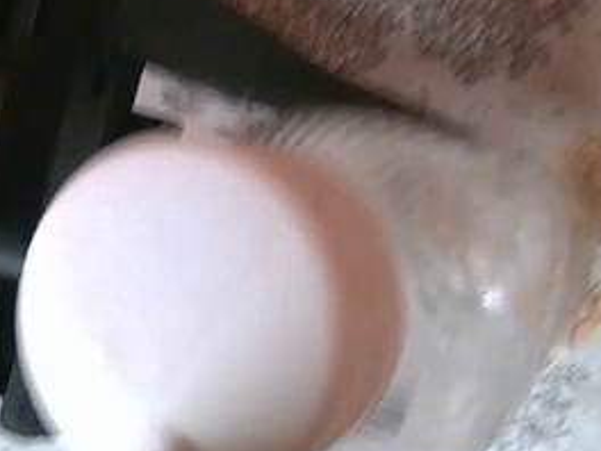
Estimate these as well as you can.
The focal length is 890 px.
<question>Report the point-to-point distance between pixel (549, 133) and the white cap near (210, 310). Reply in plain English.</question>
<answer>Measured point to point, pixel (549, 133) and the white cap near (210, 310) are 205 mm apart.</answer>
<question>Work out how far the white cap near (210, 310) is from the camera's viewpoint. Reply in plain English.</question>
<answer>The z-distance from the camera to the white cap near (210, 310) is 91 mm.</answer>
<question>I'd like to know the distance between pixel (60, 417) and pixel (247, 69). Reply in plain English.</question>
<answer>The distance of pixel (60, 417) from pixel (247, 69) is about 92 mm.</answer>
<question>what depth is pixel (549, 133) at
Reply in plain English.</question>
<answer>The estimated depth of pixel (549, 133) from the camera is 275 mm.</answer>
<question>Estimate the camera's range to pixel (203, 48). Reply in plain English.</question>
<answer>Pixel (203, 48) sits 169 mm from the camera.</answer>
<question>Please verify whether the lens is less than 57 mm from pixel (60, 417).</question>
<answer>Nope</answer>
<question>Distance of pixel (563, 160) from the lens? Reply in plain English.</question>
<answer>The distance between the lens and pixel (563, 160) is 274 mm.</answer>
